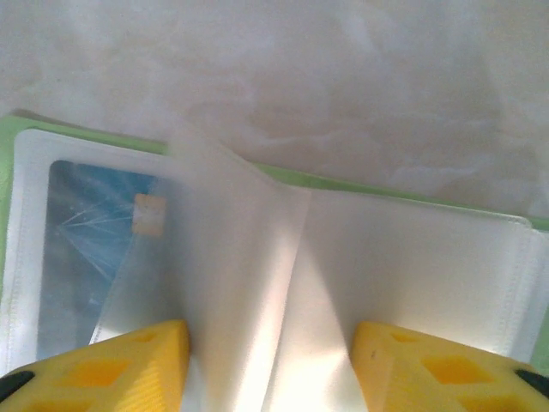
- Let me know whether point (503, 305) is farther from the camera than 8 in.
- No
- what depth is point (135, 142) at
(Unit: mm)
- 89 mm
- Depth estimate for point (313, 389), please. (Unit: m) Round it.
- 0.09 m
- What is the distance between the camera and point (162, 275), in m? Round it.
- 0.09 m
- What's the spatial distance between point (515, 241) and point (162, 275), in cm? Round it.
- 9 cm
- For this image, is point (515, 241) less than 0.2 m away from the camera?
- Yes
